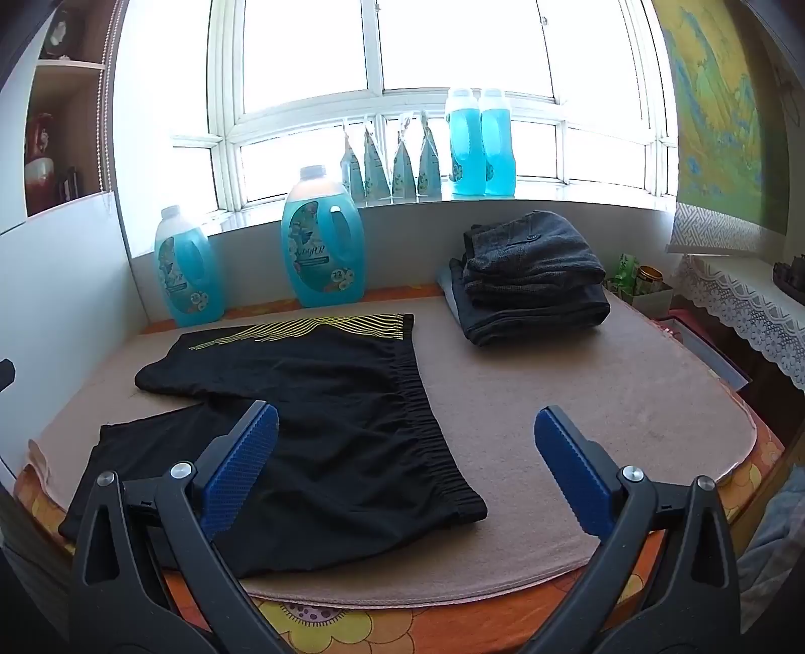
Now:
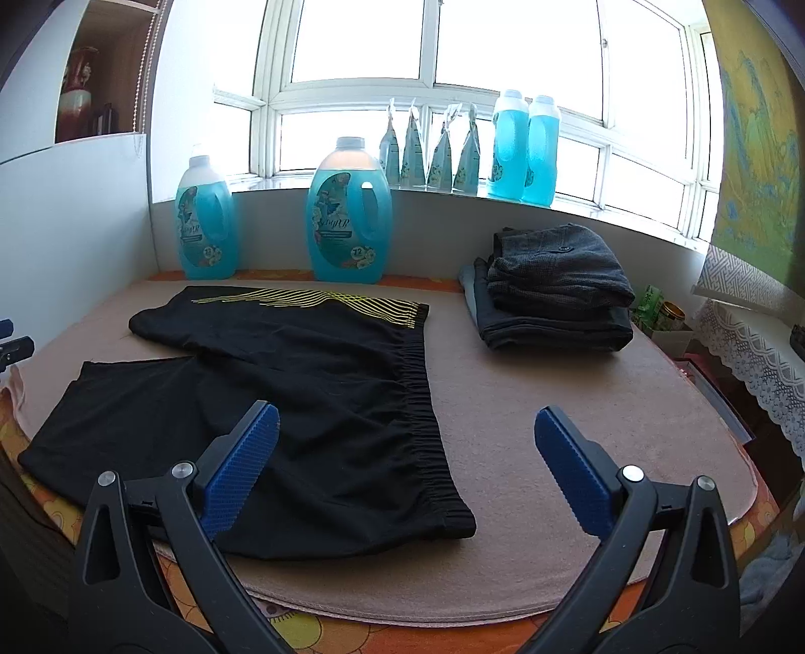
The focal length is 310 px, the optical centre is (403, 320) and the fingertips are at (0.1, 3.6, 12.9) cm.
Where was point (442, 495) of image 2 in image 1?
[452, 487]
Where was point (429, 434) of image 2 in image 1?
[432, 435]
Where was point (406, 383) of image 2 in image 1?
[403, 392]
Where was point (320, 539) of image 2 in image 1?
[353, 543]
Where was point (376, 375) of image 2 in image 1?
[375, 390]
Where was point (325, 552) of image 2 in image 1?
[359, 554]
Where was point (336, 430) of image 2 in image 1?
[348, 446]
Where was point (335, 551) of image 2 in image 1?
[367, 551]
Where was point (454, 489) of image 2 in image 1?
[462, 480]
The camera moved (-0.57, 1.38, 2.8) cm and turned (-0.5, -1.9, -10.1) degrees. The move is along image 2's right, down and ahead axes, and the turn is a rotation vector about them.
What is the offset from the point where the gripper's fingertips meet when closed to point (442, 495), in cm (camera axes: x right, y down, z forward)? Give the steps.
In image 1: (452, 487)
Lens distortion: too large to triangulate
Estimated depth ≈ 20.0 cm
Right of the camera ≈ 2.8 cm
Down from the camera ≈ 12.9 cm
Offset = (right, down, depth) - fingertips = (2.8, 12.9, 20.0) - (0.1, 3.6, 12.9) = (2.7, 9.3, 7.1) cm
Would the fingertips close on that exact spot? no
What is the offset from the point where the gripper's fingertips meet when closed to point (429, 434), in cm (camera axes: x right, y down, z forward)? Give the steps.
In image 1: (432, 435)
Lens distortion: small
Without the rotation = (432, 435) rotated by (0.5, 1.9, 10.1) degrees = (422, 436)
Shift in x = 422 - 429 = -7 px, too small to triangulate
Estimated depth ≈ 25.3 cm
Right of the camera ≈ 2.2 cm
Down from the camera ≈ 9.8 cm
Offset = (right, down, depth) - fingertips = (2.2, 9.8, 25.3) - (0.1, 3.6, 12.9) = (2.1, 6.2, 12.4) cm
Would the fingertips close on that exact spot? no
